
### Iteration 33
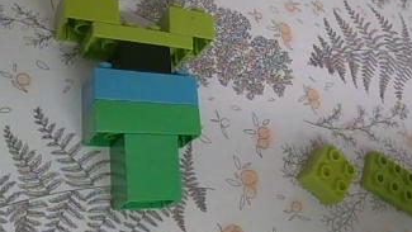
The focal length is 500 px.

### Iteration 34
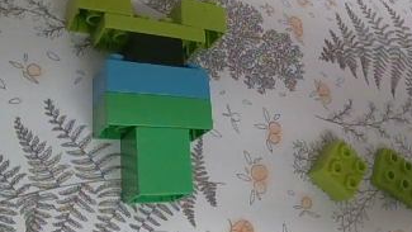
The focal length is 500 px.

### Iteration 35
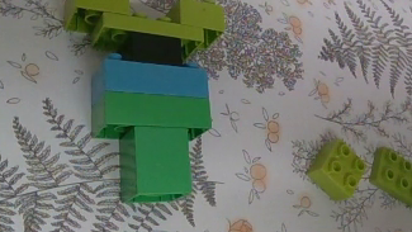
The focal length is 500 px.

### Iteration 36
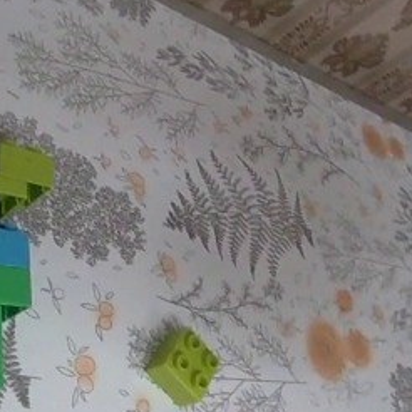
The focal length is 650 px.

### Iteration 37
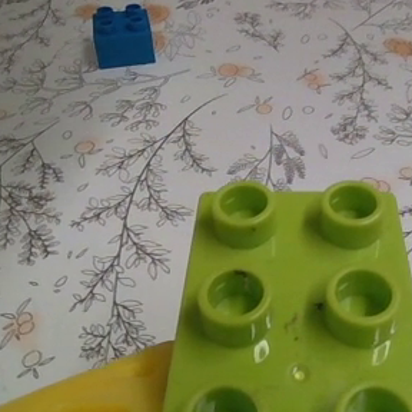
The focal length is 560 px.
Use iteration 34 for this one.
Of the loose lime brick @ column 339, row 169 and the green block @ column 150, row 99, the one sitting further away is the loose lime brick.
